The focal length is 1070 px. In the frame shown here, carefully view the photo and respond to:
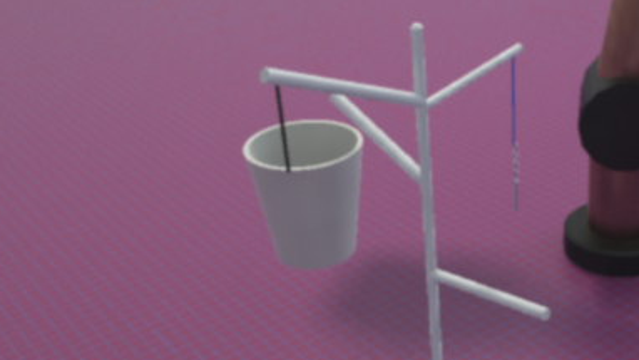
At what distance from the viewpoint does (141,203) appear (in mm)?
1474

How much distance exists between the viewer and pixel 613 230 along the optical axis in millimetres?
1188

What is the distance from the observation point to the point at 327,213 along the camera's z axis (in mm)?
715

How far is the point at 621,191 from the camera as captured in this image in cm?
116.3

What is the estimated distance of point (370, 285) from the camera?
1.23m
